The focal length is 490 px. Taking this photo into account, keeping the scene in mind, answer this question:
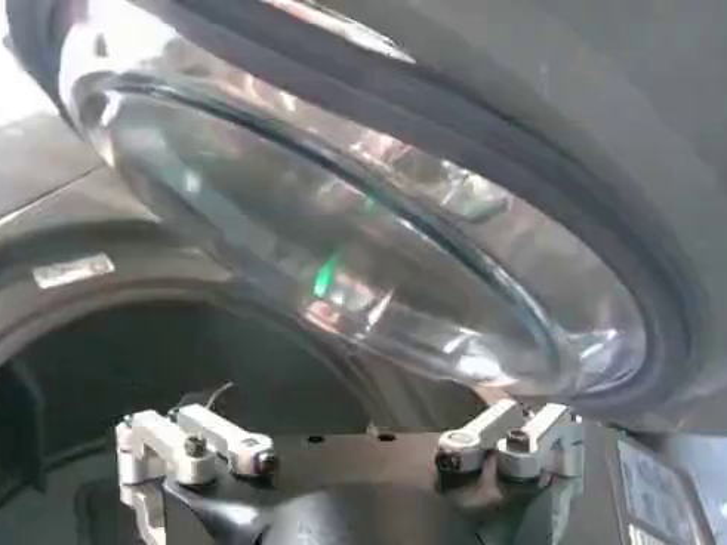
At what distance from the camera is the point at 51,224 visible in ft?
1.610

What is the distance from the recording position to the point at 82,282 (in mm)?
481

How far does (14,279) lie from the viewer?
0.444 metres

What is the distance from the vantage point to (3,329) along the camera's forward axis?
1.376 ft

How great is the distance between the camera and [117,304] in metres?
0.493

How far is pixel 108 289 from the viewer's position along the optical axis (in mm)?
492

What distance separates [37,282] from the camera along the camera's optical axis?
45.6 centimetres

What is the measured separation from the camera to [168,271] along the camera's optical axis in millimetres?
532

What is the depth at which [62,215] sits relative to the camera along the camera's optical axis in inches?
19.78

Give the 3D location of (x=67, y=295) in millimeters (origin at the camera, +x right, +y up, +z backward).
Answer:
(-299, -23, -468)
